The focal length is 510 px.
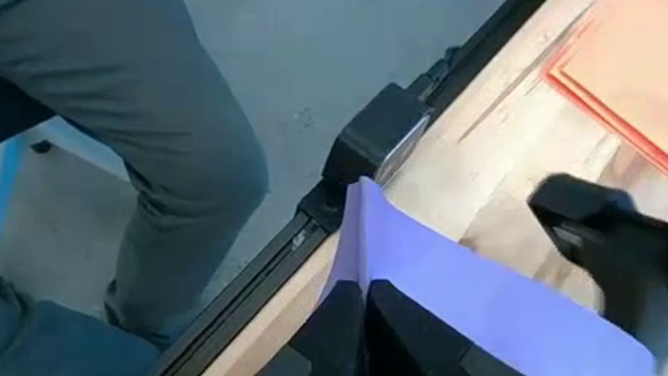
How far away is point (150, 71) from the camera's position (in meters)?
0.544

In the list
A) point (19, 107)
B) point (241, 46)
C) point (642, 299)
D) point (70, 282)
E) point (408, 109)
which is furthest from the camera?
point (241, 46)

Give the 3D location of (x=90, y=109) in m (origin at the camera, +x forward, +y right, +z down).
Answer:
(0.551, -0.266, -0.086)

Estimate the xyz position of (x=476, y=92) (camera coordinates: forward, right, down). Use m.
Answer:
(0.325, 0.089, -0.060)

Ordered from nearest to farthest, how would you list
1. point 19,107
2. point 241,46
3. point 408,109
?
point 408,109 < point 19,107 < point 241,46

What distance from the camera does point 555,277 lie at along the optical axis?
0.922ft

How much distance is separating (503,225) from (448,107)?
0.080 m

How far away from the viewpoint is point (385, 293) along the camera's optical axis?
95mm

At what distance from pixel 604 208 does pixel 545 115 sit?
145 millimetres

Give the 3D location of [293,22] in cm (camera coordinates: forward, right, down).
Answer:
(130.4, -10.3, -41.4)

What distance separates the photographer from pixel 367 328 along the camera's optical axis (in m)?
0.090

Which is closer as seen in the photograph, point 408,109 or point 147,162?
point 408,109

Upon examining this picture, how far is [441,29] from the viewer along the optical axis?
135.9cm

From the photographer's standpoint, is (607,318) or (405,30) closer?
(607,318)

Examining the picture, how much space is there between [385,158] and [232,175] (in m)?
0.429

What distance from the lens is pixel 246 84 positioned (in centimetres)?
119.9

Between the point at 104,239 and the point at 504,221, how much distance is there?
94.5 centimetres

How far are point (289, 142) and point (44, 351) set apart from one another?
0.705 metres

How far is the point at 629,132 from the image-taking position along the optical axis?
33.3 cm

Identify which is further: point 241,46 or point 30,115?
point 241,46

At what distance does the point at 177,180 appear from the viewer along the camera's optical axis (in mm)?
610

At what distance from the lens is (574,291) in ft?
0.916

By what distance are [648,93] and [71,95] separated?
0.526 metres
